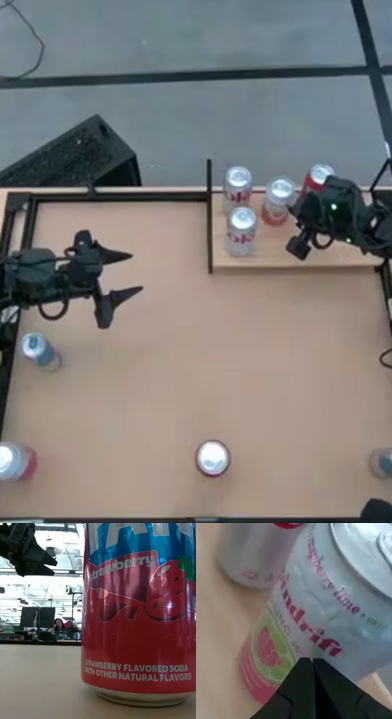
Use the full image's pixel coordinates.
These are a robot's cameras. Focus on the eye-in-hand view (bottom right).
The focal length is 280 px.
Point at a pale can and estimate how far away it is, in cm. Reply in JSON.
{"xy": [352, 596], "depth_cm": 9.3}
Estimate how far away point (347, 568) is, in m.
0.092
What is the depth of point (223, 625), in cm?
19.7
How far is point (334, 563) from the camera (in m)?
0.094
